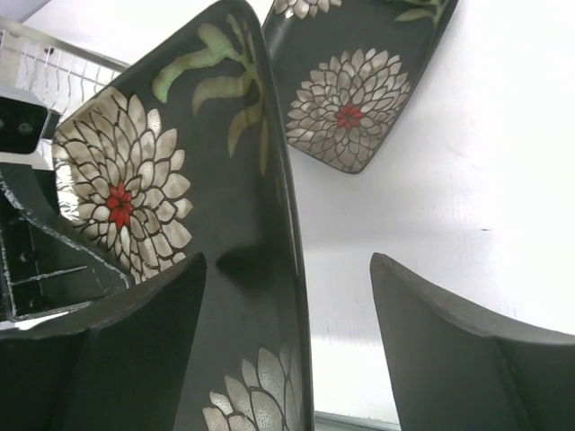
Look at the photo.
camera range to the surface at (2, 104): 23.1 cm
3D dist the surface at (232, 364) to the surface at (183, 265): 4.9 cm
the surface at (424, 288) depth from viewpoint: 10.1 cm
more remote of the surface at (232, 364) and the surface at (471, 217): The surface at (471, 217)
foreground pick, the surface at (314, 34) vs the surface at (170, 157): The surface at (170, 157)
